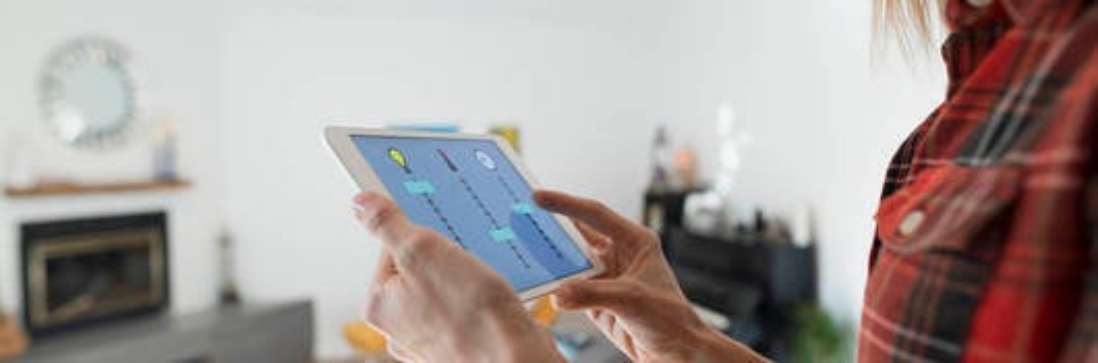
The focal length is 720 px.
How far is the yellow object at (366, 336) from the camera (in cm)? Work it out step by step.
Endpoints: (343, 325), (383, 352)
Real size: about 20.5 cm
Apparent size = sqrt((383 - 343)^2 + (352 - 325)^2) = 48 px
Depth = focal length * real size / apparent size = 720 * 20.5 / 48 = 307.5 cm
